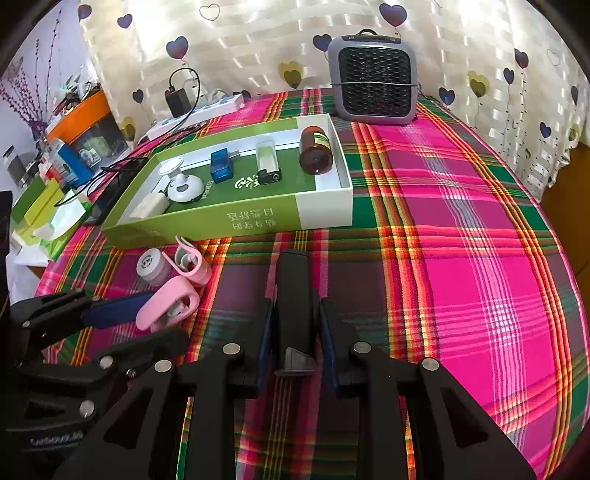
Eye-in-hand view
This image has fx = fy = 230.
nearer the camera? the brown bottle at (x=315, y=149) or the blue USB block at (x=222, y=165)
brown bottle

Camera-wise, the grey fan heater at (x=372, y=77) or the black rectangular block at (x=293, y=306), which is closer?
black rectangular block

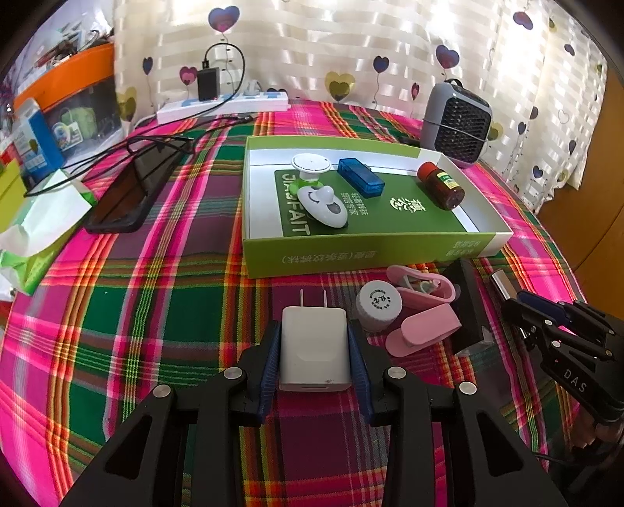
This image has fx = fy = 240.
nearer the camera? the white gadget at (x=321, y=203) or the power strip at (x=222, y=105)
white gadget

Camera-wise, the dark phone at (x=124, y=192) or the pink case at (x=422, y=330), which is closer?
pink case

